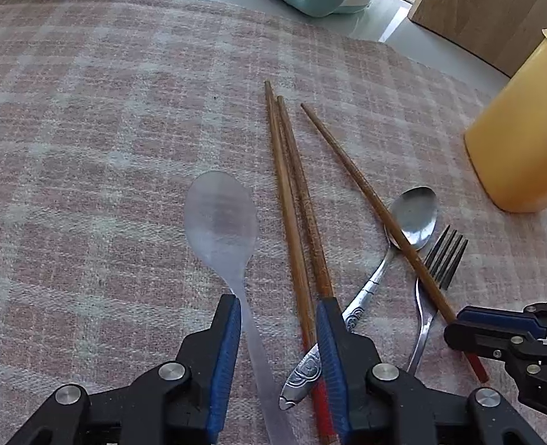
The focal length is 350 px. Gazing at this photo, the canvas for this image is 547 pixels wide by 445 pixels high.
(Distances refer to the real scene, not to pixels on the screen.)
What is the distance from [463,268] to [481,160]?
108 mm

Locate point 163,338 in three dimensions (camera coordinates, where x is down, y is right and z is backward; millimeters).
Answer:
(51, -48, -140)

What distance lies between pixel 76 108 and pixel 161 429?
0.604 ft

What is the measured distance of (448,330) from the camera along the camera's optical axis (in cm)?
17.8

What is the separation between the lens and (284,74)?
0.236 meters

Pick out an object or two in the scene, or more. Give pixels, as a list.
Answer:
- clear plastic spoon [222,216]

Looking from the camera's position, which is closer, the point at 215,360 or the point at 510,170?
the point at 215,360

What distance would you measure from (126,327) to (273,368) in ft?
0.225

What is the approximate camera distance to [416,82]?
0.298 meters

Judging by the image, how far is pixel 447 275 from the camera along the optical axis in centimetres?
19.7

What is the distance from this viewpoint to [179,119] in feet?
0.628

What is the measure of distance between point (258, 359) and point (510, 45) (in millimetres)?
567

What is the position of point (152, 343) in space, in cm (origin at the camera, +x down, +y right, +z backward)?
(5.3, -5.3, -13.7)

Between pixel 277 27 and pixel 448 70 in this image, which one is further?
pixel 448 70

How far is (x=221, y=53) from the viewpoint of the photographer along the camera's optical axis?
227 mm

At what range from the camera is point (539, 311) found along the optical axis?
155 mm

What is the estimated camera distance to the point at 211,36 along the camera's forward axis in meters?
0.234

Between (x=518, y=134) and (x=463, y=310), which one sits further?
(x=518, y=134)
